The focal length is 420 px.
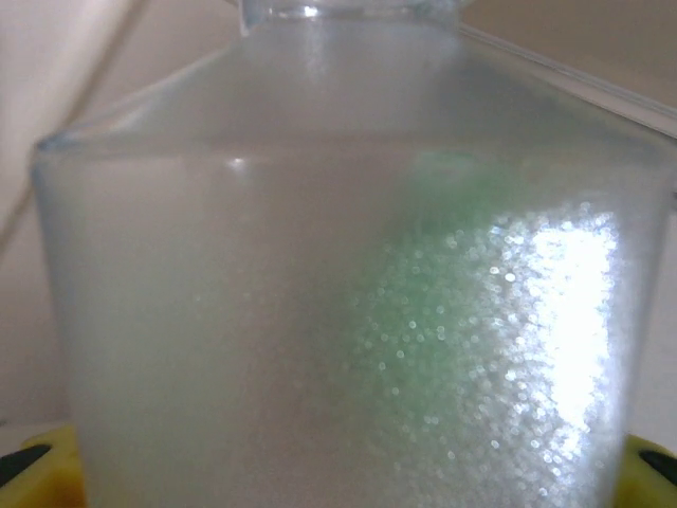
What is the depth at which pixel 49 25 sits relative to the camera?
1.380ft

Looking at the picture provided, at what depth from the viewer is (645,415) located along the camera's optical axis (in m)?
0.195

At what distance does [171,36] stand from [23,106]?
0.186 metres

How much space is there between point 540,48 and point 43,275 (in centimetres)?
49.6

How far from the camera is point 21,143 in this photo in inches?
18.19

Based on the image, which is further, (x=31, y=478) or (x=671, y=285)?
(x=671, y=285)

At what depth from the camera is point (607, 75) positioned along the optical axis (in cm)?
24.5

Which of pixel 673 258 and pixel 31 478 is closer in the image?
pixel 31 478

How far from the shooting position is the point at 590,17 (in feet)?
0.717

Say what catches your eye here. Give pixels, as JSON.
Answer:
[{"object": "frosted clear bottle", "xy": [339, 265]}]

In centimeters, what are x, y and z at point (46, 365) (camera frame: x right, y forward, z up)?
(-28.7, 40.7, -11.0)

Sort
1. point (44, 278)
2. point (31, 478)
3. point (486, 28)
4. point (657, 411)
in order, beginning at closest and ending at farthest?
point (31, 478)
point (657, 411)
point (486, 28)
point (44, 278)

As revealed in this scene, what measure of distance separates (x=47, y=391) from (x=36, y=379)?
22mm

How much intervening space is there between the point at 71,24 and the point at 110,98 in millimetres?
86

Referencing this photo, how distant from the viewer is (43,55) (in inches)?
16.99

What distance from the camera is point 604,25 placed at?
0.218m

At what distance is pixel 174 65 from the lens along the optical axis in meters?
0.400

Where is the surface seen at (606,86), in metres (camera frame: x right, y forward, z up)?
(0.162, 0.247, 0.101)
